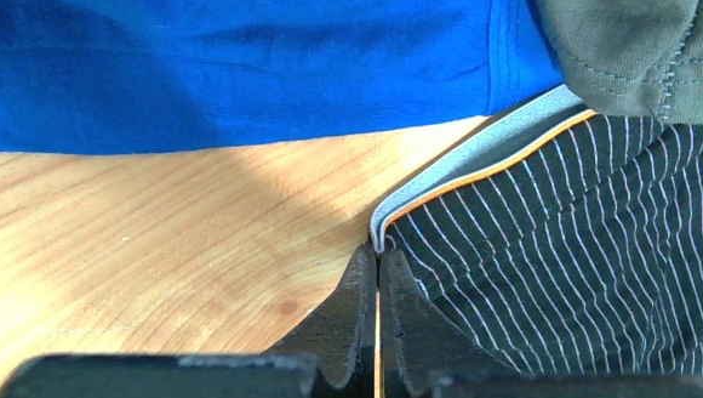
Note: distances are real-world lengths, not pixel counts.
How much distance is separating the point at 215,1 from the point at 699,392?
0.09 metres

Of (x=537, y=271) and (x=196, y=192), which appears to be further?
(x=537, y=271)

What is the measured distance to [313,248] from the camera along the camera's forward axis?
15.1 centimetres

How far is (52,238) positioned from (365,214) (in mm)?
79

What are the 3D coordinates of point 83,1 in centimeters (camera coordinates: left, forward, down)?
(4.6, 9.2, -3.4)

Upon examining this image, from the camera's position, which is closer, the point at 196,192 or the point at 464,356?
the point at 464,356

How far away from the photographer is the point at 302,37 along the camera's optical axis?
112mm

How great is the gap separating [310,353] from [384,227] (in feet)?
0.26

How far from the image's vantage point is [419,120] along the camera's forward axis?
0.450 ft

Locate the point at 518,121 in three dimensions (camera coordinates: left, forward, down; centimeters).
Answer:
(-4.9, 15.0, -2.2)

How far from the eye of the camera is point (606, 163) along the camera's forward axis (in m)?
0.17

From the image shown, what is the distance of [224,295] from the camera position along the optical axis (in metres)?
0.15

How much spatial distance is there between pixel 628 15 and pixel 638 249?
11.8 centimetres

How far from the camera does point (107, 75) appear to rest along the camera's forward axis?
111mm

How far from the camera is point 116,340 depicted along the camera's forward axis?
14.7 centimetres

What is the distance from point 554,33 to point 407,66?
0.03m

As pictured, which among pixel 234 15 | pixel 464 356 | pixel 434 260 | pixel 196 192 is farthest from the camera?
pixel 434 260

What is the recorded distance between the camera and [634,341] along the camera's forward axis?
212 mm

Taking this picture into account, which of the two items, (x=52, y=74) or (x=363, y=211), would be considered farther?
(x=363, y=211)

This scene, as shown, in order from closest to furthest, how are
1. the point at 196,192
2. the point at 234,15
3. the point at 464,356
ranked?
the point at 464,356 → the point at 234,15 → the point at 196,192

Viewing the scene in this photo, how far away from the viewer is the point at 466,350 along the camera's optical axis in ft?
0.26

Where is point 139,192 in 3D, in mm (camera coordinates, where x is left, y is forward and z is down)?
(51, 130, -2)

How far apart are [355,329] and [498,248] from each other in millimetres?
96
